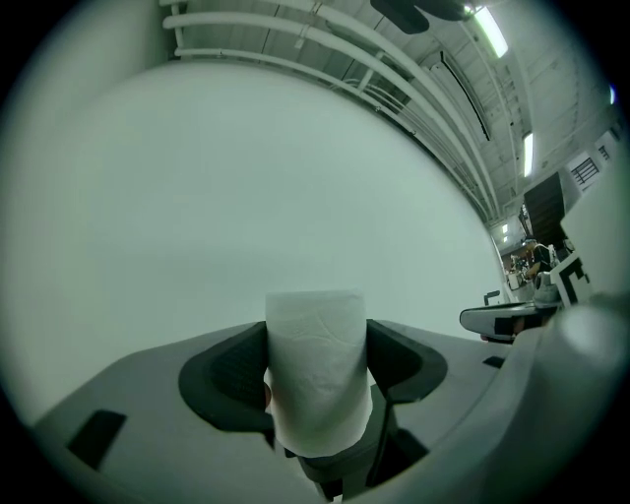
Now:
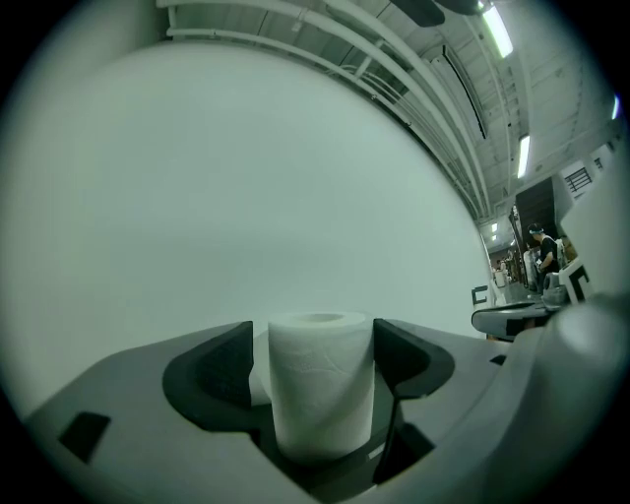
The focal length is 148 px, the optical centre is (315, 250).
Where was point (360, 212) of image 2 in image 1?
[374, 231]
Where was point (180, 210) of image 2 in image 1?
[214, 237]
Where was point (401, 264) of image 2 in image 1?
[413, 277]
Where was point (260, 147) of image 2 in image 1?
[281, 174]
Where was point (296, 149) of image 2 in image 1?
[313, 174]
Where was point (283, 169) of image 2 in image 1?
[304, 195]
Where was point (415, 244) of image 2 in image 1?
[426, 257]
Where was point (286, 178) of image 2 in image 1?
[307, 204]
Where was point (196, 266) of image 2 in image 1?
[233, 289]
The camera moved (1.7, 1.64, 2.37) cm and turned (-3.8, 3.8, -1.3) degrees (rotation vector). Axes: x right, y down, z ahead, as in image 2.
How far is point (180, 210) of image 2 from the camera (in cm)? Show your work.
In image 1: (214, 237)
Lens distortion: too large to triangulate
Depth ~ 13.1 cm
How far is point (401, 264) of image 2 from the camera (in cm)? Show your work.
In image 1: (413, 277)
Lens distortion: too large to triangulate
Depth ~ 28.0 cm
